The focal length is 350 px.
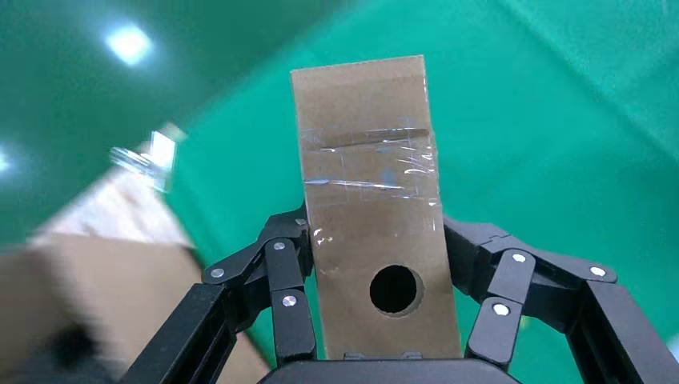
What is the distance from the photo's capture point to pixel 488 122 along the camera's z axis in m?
0.472

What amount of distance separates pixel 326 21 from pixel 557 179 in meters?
0.383

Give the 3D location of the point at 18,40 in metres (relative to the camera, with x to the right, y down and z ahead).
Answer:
(-0.440, -0.214, 0.474)

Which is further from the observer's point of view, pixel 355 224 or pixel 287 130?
pixel 287 130

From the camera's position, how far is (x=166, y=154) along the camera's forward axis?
1.511 ft

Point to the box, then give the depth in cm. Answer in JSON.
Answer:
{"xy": [372, 233], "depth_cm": 13.2}

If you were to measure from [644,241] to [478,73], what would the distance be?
0.310 metres

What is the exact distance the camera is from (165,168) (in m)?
0.458

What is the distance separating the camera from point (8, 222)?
444mm

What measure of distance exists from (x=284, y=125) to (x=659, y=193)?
0.507 meters

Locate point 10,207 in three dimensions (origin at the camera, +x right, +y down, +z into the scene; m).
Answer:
(-0.427, 0.015, 0.446)

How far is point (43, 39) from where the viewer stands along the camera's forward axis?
47.6 cm

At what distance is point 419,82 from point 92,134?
0.492 meters

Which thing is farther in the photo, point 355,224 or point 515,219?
point 515,219

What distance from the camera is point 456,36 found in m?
0.487

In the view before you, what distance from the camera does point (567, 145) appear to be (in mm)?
468

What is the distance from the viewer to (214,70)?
476mm

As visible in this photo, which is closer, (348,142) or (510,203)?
(348,142)
